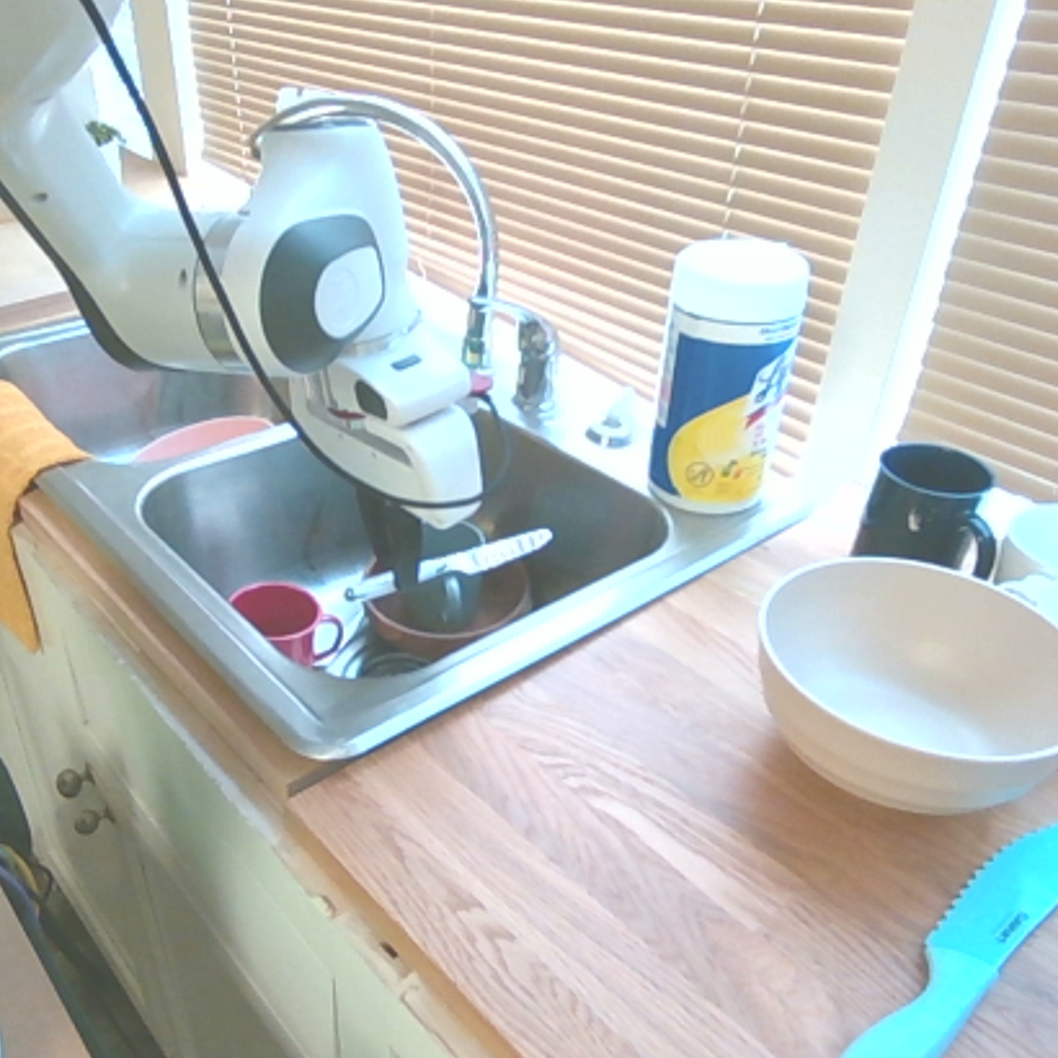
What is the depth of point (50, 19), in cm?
39.9
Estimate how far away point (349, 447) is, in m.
0.753
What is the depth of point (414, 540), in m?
0.785
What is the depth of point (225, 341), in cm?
58.1
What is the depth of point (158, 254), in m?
0.586
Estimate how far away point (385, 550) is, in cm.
80.4
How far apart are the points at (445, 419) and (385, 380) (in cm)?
4.6
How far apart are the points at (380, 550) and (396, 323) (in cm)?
20.1
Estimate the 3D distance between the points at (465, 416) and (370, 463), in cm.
9.3
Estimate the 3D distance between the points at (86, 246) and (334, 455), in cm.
25.5
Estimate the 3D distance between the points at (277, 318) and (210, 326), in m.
0.045
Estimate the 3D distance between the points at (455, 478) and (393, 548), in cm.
12.5
